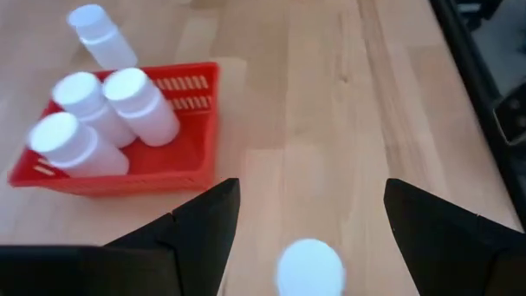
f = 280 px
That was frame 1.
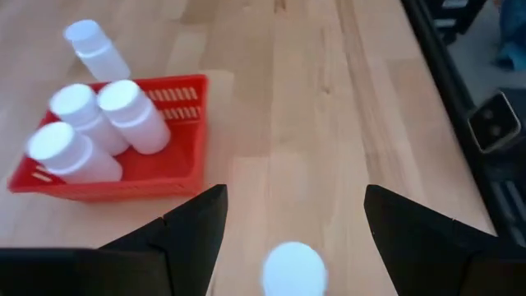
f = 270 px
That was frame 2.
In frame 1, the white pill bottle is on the left.
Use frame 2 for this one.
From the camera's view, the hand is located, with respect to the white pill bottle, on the right.
